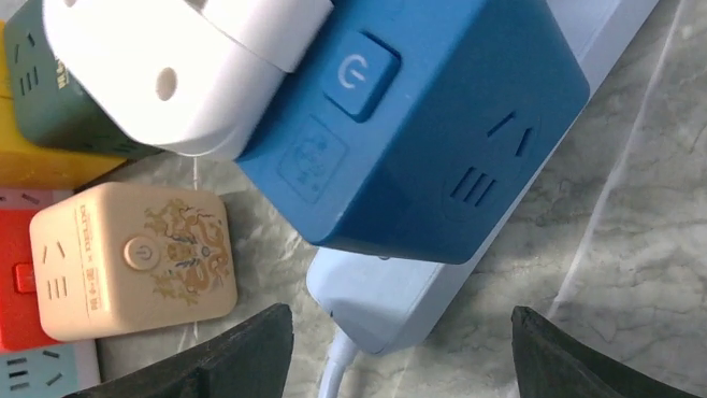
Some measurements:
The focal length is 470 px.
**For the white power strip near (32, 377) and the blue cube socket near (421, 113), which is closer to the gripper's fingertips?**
the blue cube socket

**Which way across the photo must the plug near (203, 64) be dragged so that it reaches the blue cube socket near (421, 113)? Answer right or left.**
right

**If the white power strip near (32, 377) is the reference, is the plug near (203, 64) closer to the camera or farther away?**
closer

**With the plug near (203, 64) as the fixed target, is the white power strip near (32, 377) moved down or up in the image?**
up

